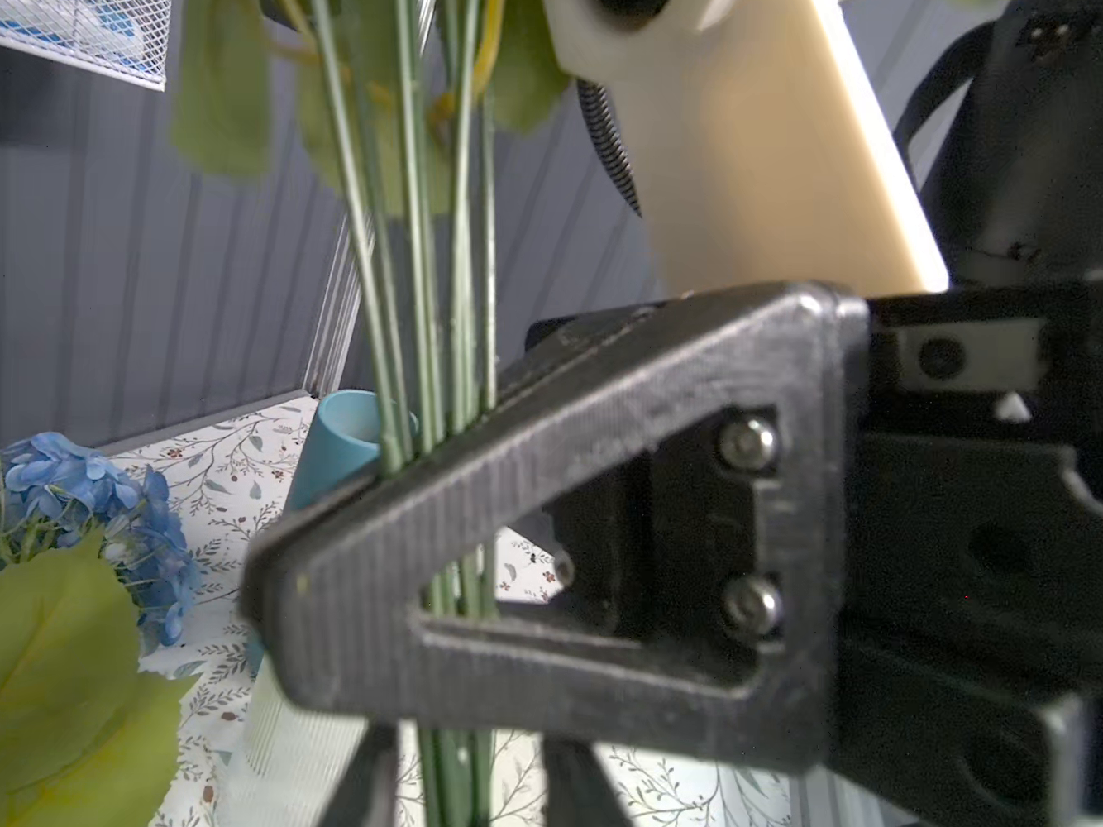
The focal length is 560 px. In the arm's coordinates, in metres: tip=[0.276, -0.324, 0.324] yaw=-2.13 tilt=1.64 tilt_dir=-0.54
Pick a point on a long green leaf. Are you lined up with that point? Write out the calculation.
Long green leaf: pixel (14, 678)
Where the gripper would land if it went straight down: (465, 726)
Offset right in the image ~ -0.174 m
Offset up in the image ~ 0.150 m
Image right, in the arm's axes = (cos(yaw), sin(yaw)) = (cos(-2.13), sin(-2.13)) = (-0.531, -0.848)
Image up, in the arm's axes = (-sin(yaw), cos(yaw)) = (0.848, -0.531)
Move = offset right * image right + offset up * image up = -0.174 * (-0.531, -0.848) + 0.150 * (0.848, -0.531) = (0.220, 0.068) m
Target = tip + move = (0.276, -0.324) + (0.220, 0.068) = (0.496, -0.256) m
Distance to move = sqrt(0.220**2 + 0.068**2) = 0.230 m
Lined up (within 0.02 m)? 0.230 >= 0.02, so no
